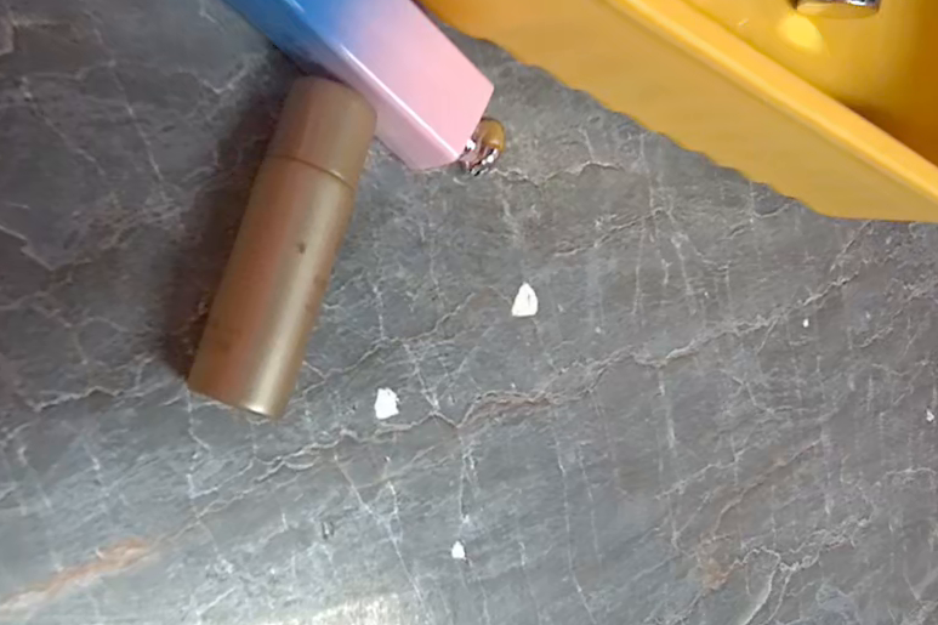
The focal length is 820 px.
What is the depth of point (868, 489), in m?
0.31
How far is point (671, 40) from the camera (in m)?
0.15
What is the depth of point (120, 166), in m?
0.16
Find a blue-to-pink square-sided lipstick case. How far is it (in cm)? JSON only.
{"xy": [333, 1], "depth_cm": 16.1}
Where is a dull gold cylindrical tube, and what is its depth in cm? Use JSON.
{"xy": [284, 246], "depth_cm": 16.2}
